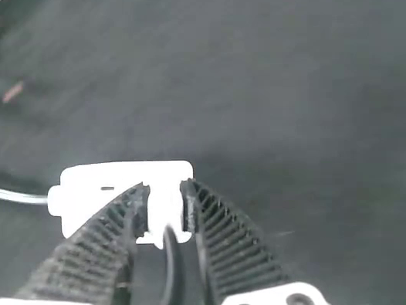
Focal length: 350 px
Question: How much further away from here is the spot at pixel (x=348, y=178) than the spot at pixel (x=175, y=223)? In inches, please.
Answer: Approximately 1.7 inches

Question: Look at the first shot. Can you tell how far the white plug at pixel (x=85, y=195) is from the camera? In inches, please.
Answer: Approximately 5.2 inches

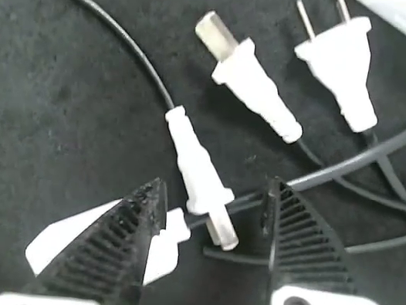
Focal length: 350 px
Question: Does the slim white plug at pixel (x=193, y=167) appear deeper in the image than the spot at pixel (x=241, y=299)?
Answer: No

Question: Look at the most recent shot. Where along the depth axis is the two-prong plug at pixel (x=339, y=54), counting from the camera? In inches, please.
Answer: Approximately 4.8 inches

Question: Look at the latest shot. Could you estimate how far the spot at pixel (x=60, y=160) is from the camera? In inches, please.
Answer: Approximately 5.3 inches

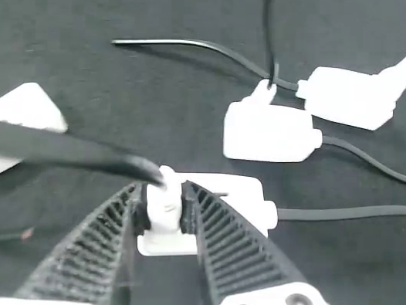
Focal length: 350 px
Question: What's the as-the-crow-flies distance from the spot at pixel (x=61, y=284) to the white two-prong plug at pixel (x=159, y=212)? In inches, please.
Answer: Approximately 1.7 inches

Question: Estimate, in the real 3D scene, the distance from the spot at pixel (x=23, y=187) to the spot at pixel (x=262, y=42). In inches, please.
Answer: Approximately 7.1 inches

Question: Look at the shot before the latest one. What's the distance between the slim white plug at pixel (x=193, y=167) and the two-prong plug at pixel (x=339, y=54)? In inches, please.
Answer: Approximately 2.5 inches

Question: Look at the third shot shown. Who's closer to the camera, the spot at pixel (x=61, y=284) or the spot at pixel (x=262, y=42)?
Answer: The spot at pixel (x=61, y=284)

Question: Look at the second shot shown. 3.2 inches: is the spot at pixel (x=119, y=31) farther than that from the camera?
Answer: Yes

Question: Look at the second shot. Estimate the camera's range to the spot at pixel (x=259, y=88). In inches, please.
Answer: Approximately 4.8 inches

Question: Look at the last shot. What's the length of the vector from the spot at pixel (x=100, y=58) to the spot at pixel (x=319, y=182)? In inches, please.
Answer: Approximately 6.3 inches

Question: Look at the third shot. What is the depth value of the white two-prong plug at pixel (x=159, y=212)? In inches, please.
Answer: Approximately 4.8 inches

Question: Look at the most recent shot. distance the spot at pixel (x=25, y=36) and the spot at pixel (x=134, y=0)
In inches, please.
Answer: Approximately 3.1 inches

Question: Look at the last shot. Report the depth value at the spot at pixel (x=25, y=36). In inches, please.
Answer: Approximately 9.0 inches

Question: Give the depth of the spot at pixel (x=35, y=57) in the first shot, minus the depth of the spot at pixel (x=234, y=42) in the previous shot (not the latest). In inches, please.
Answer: 1.2 inches

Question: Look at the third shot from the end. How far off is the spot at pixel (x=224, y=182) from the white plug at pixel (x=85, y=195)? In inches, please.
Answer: Approximately 2.4 inches

